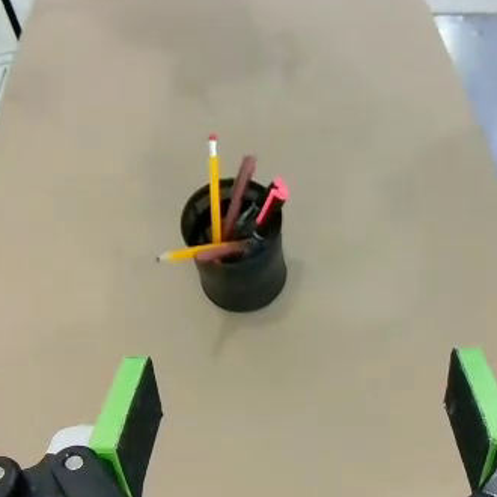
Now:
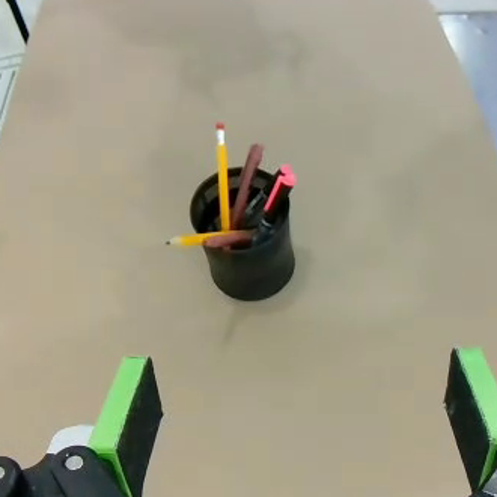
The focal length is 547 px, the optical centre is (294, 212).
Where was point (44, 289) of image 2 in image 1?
[33, 296]
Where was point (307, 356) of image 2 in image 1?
[300, 368]
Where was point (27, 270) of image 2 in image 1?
[17, 276]
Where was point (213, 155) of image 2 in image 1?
[204, 167]
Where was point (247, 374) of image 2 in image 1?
[238, 386]
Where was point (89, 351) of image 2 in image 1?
[79, 360]
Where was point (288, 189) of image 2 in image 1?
[281, 202]
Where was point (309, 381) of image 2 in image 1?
[301, 394]
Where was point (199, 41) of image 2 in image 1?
[193, 42]
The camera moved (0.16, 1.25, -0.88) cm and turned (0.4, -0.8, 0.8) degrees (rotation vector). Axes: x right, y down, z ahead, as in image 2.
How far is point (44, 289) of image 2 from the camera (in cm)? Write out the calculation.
In image 1: (33, 296)
Lens distortion: too large to triangulate
Depth by eye ~ 51.6 cm
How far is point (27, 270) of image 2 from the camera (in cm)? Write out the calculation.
In image 1: (17, 276)
Lens distortion: too large to triangulate
Depth by eye ~ 52.9 cm
